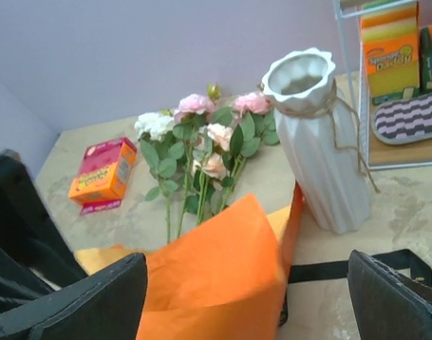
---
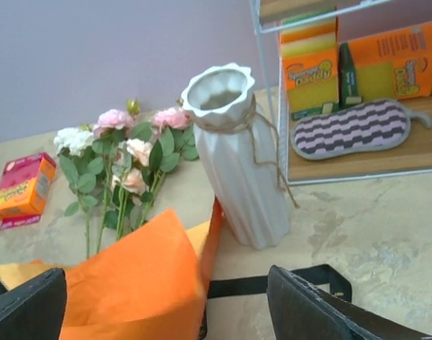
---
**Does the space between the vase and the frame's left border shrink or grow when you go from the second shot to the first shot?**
Grow.

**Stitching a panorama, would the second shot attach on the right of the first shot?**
Yes.

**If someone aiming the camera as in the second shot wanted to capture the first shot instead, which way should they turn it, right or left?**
Left.

